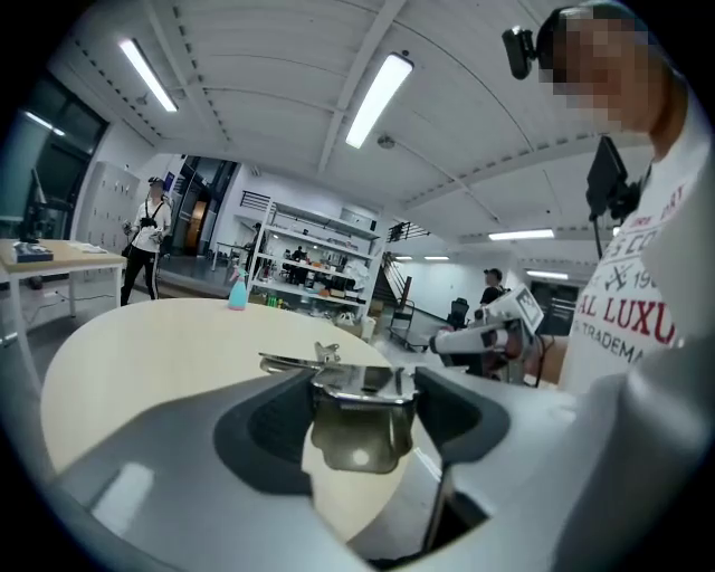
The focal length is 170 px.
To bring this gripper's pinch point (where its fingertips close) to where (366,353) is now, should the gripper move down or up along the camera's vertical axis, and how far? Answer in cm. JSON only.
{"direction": "down", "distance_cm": 21.4}

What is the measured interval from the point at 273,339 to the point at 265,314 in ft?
0.851

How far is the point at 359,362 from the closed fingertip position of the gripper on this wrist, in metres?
0.487

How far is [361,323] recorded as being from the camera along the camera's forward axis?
2.784 m

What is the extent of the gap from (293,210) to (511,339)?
115.33 inches

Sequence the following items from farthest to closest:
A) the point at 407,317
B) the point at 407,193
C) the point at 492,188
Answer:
the point at 407,317 > the point at 407,193 > the point at 492,188

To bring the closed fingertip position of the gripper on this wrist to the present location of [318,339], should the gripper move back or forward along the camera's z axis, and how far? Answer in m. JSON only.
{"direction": "forward", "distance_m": 0.546}

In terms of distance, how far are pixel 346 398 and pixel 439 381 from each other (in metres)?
0.054

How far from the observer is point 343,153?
7.592 ft

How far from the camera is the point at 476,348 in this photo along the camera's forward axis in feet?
0.600

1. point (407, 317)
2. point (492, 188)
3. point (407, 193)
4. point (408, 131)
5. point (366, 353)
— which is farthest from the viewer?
point (407, 317)

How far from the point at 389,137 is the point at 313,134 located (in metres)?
1.269

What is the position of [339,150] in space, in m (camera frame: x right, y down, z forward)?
(-0.339, -2.154, 2.243)

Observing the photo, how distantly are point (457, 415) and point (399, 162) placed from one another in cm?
302.6

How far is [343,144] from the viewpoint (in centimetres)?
209.2

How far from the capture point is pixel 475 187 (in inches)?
82.19

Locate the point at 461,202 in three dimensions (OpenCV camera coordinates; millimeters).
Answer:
(1907, -1566, 2708)

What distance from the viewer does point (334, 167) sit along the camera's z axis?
9.009 feet

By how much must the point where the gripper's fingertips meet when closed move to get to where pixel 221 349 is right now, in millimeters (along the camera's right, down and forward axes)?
(-389, 121, 261)

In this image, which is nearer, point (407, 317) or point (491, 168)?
point (491, 168)

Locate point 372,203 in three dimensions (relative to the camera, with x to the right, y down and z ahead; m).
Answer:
(0.264, -1.792, 3.460)

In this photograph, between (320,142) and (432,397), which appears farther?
(320,142)

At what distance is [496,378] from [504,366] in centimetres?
2.0

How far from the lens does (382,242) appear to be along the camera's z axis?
3.178 meters

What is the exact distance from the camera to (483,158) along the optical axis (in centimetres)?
158.8

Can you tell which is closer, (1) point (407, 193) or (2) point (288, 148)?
(2) point (288, 148)

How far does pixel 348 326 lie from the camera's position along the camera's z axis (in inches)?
101.60
